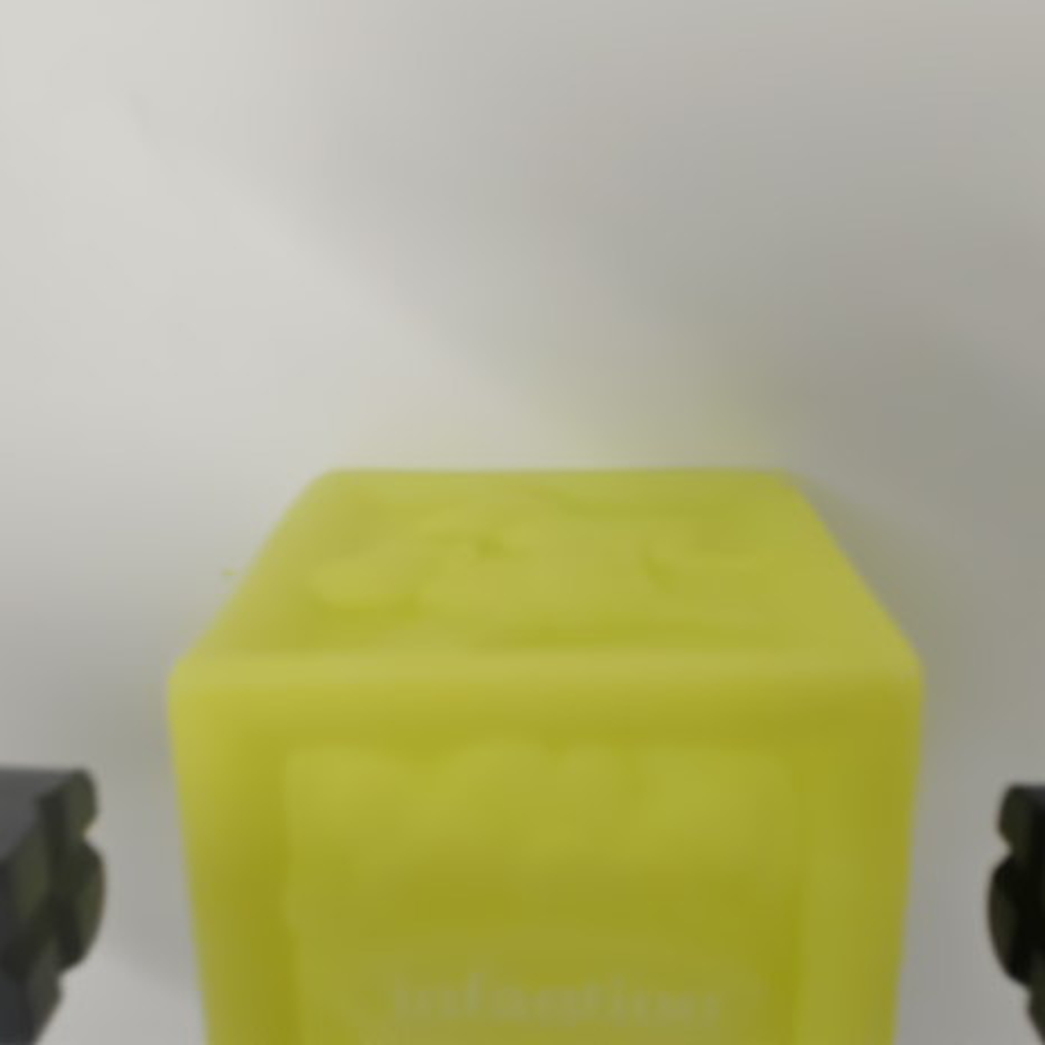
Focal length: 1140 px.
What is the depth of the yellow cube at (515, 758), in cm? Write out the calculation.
True size ≈ 5.7 cm
Edge pixels: (174, 758), (917, 758)
Size in the image = 917 − 174 = 743 px
Distance = focal length × true size / size in the image = 1140 × 5.7 / 743 = 8.7 cm
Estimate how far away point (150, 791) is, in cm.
14.5
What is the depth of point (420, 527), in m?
0.115
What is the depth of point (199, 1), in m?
0.120
